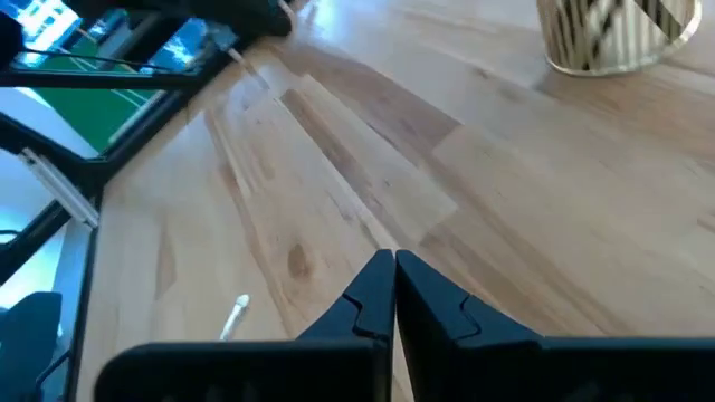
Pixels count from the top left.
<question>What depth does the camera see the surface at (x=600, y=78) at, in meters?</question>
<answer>0.211 m.</answer>
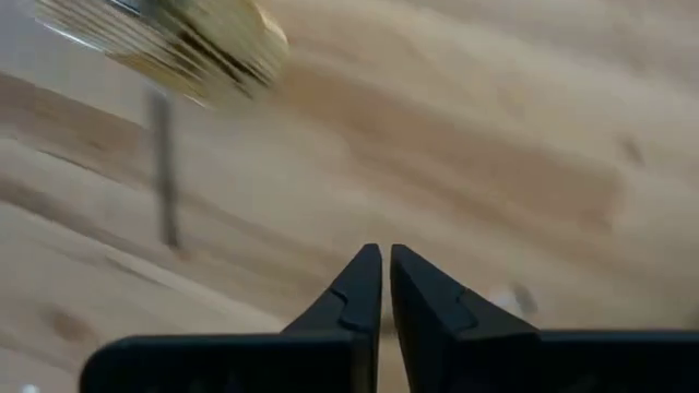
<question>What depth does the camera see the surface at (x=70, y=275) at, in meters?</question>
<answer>0.246 m.</answer>
